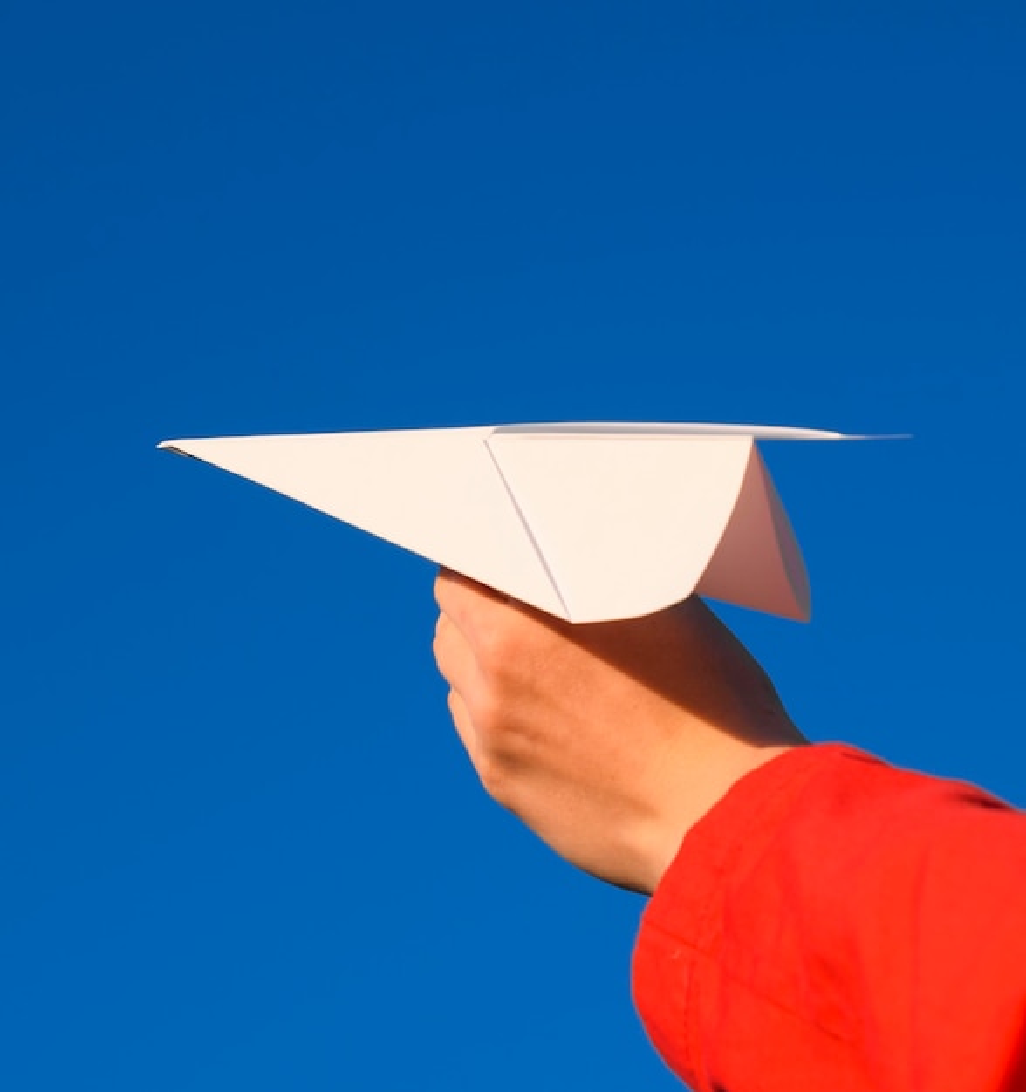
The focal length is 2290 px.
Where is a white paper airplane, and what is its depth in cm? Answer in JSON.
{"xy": [557, 508], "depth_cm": 70.9}
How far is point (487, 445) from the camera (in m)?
0.748
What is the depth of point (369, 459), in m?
0.765
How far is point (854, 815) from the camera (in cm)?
57.7
